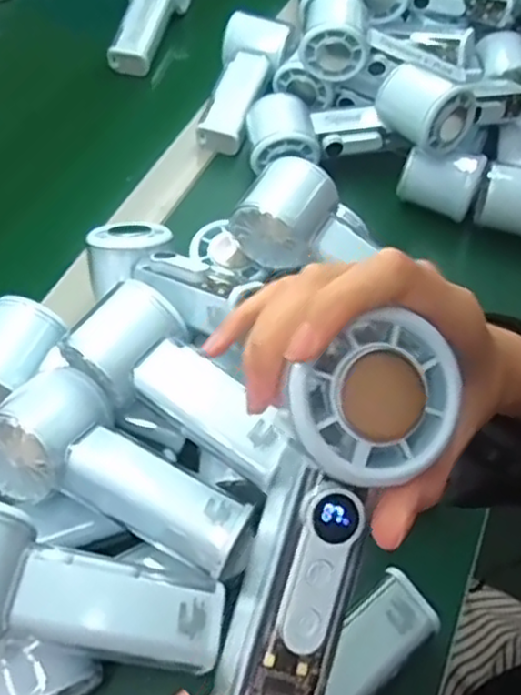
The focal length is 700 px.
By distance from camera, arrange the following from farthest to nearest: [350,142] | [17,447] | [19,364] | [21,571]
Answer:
1. [350,142]
2. [19,364]
3. [17,447]
4. [21,571]

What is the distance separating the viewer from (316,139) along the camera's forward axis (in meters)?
0.568

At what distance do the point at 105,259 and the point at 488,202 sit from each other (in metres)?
0.310

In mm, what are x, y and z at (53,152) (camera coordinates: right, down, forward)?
(-263, -247, 862)

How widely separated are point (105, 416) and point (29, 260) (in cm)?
55.4

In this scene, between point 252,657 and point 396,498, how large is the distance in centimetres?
6.8

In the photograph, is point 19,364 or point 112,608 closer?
point 112,608

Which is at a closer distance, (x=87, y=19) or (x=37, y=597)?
(x=37, y=597)

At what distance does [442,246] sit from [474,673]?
326 millimetres

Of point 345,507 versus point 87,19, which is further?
point 87,19

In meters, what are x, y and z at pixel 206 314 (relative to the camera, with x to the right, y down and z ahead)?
(-0.031, -0.021, 0.416)

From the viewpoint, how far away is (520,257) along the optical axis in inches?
22.68

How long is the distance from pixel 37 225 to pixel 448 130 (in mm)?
546

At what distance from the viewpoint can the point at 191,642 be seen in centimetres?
36.0

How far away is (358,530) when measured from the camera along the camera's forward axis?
0.782 feet

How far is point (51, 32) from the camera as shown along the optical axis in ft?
2.661

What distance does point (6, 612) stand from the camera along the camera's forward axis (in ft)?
1.097

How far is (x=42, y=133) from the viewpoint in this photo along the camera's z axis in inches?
33.31

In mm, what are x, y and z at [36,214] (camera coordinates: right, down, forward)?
(-289, -173, 892)

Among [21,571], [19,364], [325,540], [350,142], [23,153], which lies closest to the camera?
[325,540]

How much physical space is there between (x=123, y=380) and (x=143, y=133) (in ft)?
1.870

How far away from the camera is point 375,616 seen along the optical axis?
1.313 feet

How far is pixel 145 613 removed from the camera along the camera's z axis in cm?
35.9
